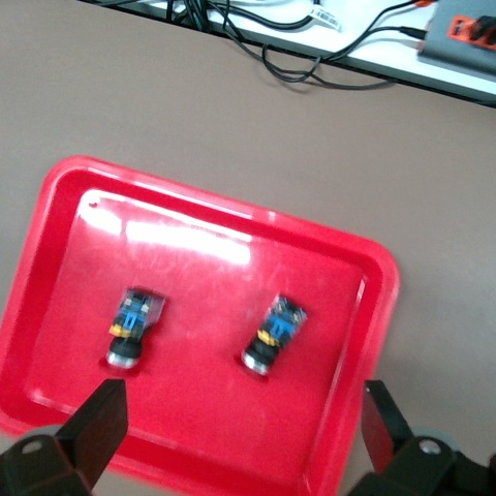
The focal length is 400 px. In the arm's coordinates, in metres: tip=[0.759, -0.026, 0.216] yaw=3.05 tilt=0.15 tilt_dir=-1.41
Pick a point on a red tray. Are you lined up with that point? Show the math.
Red tray: pixel (40, 269)
Spot straight below the gripper: (266, 336)
Offset right in the picture ≈ -0.210 m
Offset up in the picture ≈ 0.061 m
Picture right, in the arm's axes = (cos(yaw), sin(yaw)) = (cos(3.05), sin(3.05)) = (-0.996, 0.091)
Picture up, in the arm's axes = (-sin(yaw), cos(yaw)) = (-0.091, -0.996)
Move = offset right × picture right + offset up × picture up = -0.210 × (-0.996, 0.091) + 0.061 × (-0.091, -0.996) = (0.204, -0.080) m
New position = tip + move = (0.759, -0.026) + (0.204, -0.080) = (0.963, -0.106) m
Distance to move = √(0.204² + (-0.080)²) = 0.219 m
Lined up (within 0.02 m)? 0.219 ≥ 0.02, so no
